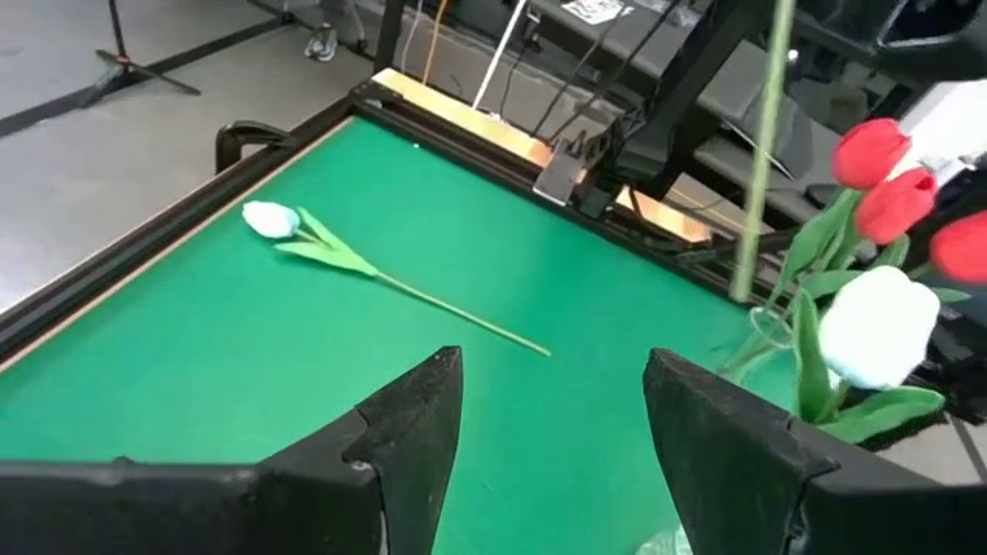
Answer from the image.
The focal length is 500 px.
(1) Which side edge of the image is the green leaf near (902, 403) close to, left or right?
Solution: right
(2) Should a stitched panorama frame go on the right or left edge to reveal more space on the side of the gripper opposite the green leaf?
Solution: left
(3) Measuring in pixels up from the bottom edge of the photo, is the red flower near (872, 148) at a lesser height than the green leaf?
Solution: no
